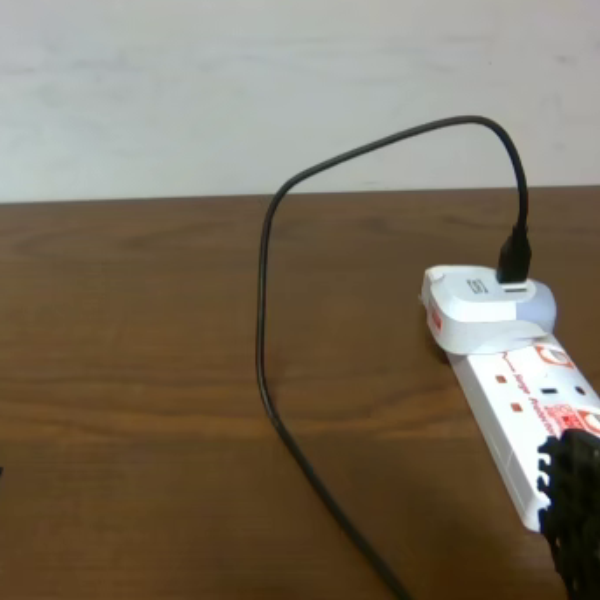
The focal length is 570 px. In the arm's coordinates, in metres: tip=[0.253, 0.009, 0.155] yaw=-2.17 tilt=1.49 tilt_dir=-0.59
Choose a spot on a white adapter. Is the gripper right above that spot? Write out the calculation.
White adapter: pixel (530, 396)
Where the gripper would land: below the image
Error right in the image: about 0.137 m
Error up in the image: about 0.165 m
Image right, in the arm's axes = (cos(yaw), sin(yaw)) = (cos(-2.17), sin(-2.17)) = (-0.564, -0.826)
Image up, in the arm's axes = (-sin(yaw), cos(yaw)) = (0.826, -0.564)
Move = error right * image right + error up * image up = 0.137 * (-0.564, -0.826) + 0.165 * (0.826, -0.564) = (0.059, -0.206) m
New position = tip + move = (0.253, 0.009) + (0.059, -0.206) = (0.312, -0.197) m
Length of the move = sqrt(0.059^2 + (-0.206)^2) = 0.214 m
Lined up (within 0.02 m)? 0.214 >= 0.02, so no
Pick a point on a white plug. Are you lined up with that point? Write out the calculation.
White plug: pixel (488, 317)
Where the gripper would land: below the image
Error right in the image: about 0.127 m
Error up in the image: about 0.208 m
Image right, in the arm's axes = (cos(yaw), sin(yaw)) = (cos(-2.17), sin(-2.17)) = (-0.564, -0.826)
Image up, in the arm's axes = (-sin(yaw), cos(yaw)) = (0.826, -0.564)
Move = error right * image right + error up * image up = 0.127 * (-0.564, -0.826) + 0.208 * (0.826, -0.564) = (0.100, -0.222) m
New position = tip + move = (0.253, 0.009) + (0.100, -0.222) = (0.353, -0.213) m
Length of the move = sqrt(0.100^2 + (-0.222)^2) = 0.243 m
Lined up (within 0.02 m)? 0.243 >= 0.02, so no
